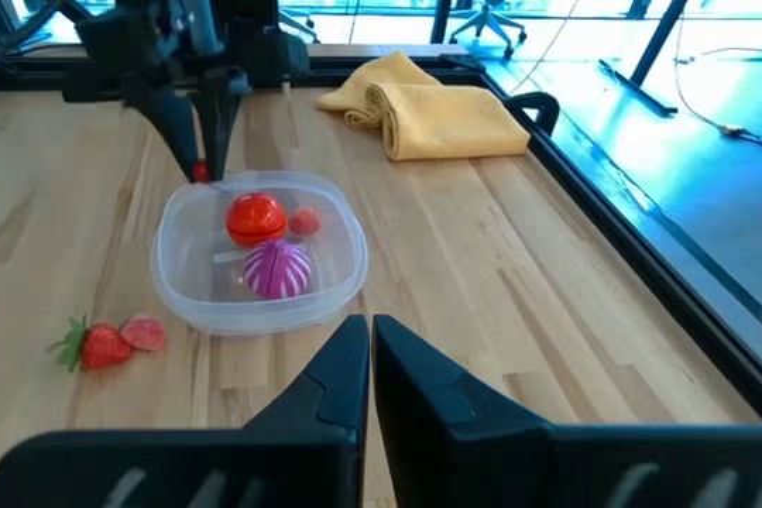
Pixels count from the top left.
**Question:** As seen in the picture, which way should the gripper move horizontally to make room between itself and the fruit near (x=141, y=330)?
**Answer:** right

**Question:** Is the fruit near (x=141, y=330) found to the left or right of the purple-and-white striped toy near (x=275, y=268) in this wrist-cam image?
**Answer:** left

**Question:** If the gripper's fingertips can travel only 40 centimeters, is the strawberry near (x=93, y=346) out of reach? Return a boolean.
**Answer:** false

**Question:** Could the fingertips reach the red tomato-like toy near (x=257, y=218) by traveling at most 69 centimeters in a straight line? Return a boolean.
**Answer:** true

